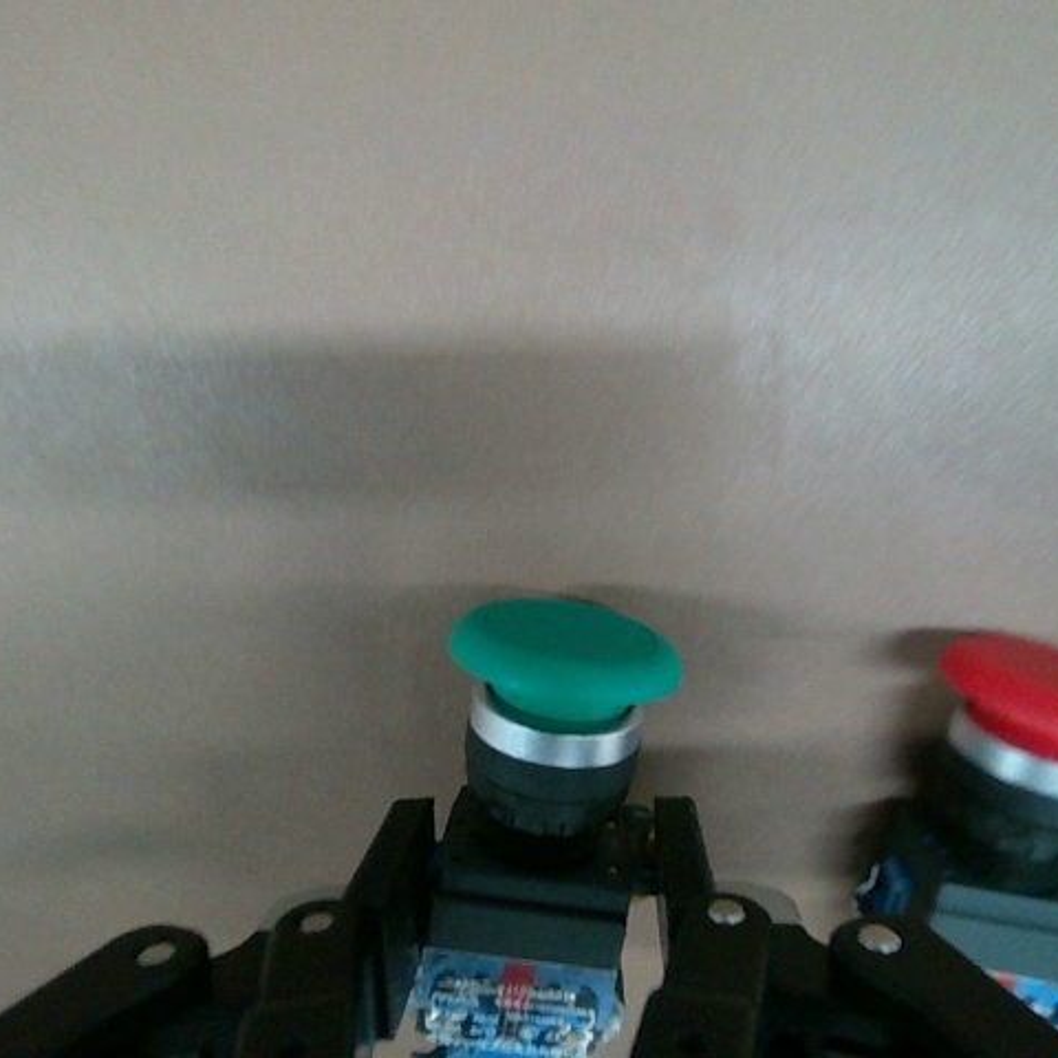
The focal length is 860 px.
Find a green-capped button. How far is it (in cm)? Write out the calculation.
Pixel: (571, 662)
Edges: (457, 663), (679, 663)
Size in the image = 679 - 457 = 222 px
Physical size ~ 3.5 cm
Distance from the camera = focal length * physical size / size in the image = 860 * 3.5 / 222 = 13.6 cm
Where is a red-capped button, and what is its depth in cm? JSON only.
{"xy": [1045, 699], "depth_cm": 14.0}
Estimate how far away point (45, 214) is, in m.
0.15
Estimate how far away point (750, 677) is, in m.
0.17
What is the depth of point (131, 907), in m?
0.18
